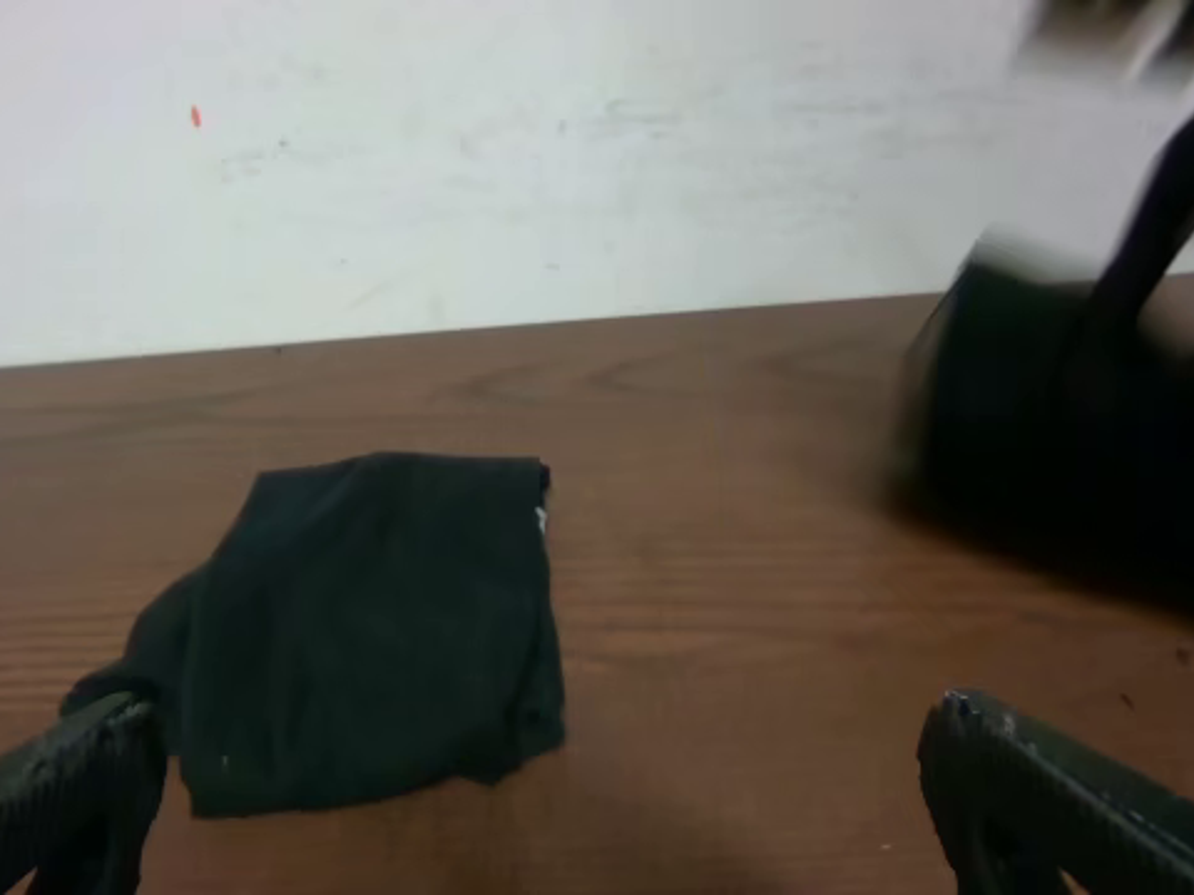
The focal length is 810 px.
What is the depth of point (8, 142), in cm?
51.9
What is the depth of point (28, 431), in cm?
51.6
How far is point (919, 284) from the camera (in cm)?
60.1
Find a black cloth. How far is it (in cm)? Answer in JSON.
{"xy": [344, 657], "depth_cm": 29.4}
